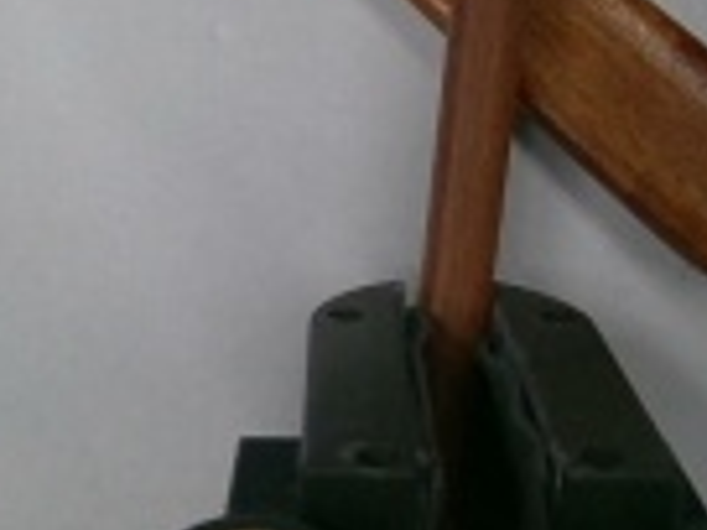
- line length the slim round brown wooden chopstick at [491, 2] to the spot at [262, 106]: 24 millimeters.
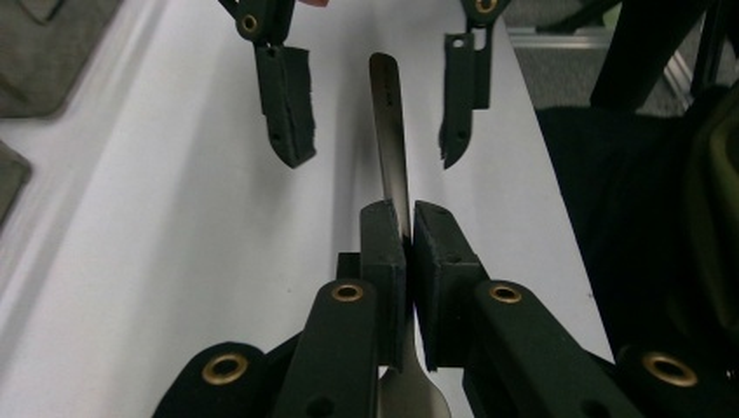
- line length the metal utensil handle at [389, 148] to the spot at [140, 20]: 246 millimeters.
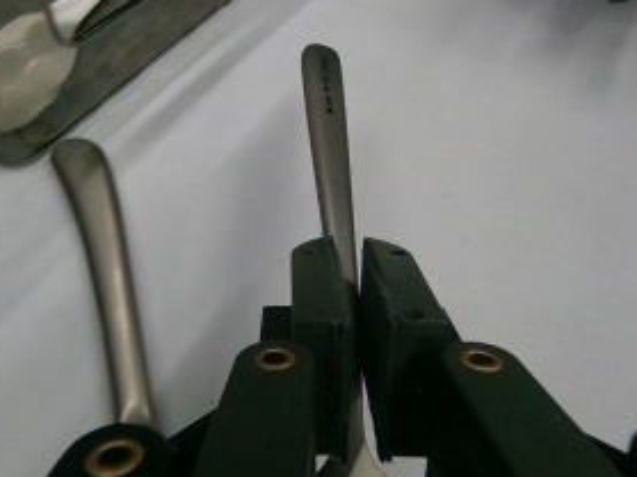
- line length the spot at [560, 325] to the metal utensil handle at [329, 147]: 106 millimeters.
